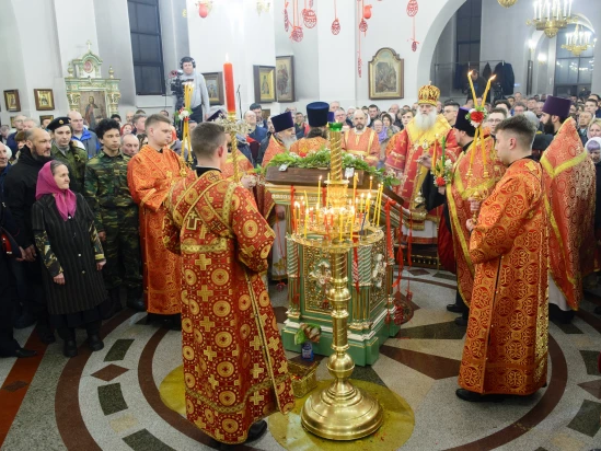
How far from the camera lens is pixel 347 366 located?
121 inches

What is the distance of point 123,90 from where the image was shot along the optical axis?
14350mm

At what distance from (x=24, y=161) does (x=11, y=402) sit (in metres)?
1.96

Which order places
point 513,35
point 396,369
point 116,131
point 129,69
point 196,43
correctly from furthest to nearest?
point 513,35 > point 129,69 > point 196,43 > point 116,131 > point 396,369

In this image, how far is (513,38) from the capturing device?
761 inches

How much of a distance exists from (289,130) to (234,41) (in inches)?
269

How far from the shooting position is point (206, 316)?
9.15 feet

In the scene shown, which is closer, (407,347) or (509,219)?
(509,219)

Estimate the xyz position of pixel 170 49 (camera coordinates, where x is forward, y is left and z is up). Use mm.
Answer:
(15490, 3754, 5065)

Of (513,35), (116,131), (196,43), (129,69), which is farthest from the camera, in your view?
(513,35)

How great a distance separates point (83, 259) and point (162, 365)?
103 centimetres

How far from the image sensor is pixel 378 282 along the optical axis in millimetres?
4096

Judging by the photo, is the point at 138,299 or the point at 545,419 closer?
the point at 545,419

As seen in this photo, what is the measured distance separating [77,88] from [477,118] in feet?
34.6

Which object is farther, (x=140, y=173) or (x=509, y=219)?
(x=140, y=173)

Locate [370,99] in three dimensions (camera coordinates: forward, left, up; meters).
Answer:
(15.34, -2.01, 3.63)

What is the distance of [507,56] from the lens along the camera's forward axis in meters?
19.6

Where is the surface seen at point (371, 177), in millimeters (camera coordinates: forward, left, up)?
(3724, -497, 332)

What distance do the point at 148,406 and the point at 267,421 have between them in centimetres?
84

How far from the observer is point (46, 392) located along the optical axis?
12.5 ft

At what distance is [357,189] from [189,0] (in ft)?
32.0

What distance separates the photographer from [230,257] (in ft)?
9.10

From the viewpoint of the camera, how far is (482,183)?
411cm
